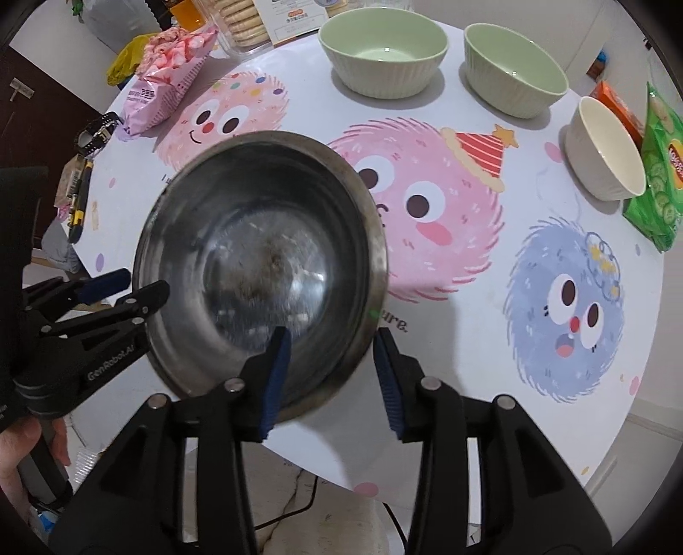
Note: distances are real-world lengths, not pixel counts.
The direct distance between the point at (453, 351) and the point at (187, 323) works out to 20.8 cm.
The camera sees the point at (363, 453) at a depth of 17.2 cm.
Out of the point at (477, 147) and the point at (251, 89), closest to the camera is the point at (477, 147).
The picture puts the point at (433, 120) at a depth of 20.2 cm.
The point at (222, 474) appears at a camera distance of 4.1 cm.
